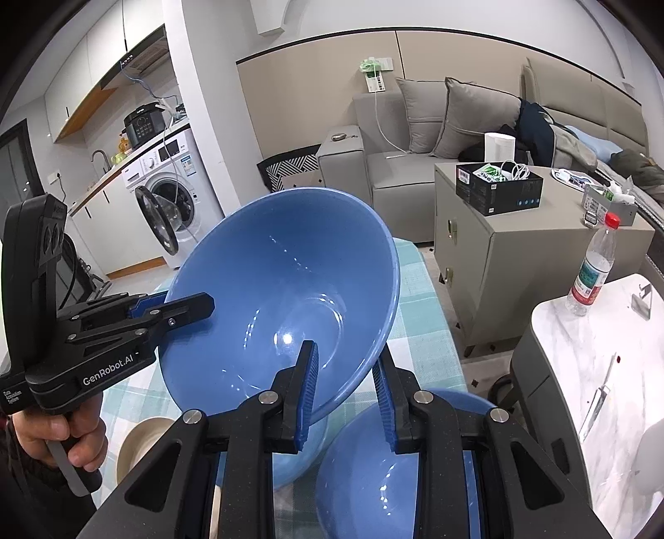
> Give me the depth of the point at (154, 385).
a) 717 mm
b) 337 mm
b
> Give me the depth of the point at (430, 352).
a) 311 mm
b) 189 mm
a
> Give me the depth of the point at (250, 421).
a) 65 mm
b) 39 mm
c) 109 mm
a
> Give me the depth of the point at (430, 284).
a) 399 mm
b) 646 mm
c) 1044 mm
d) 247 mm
a
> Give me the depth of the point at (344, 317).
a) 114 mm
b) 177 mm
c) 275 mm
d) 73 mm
b
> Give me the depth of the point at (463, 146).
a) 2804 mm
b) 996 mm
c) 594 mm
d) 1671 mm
b
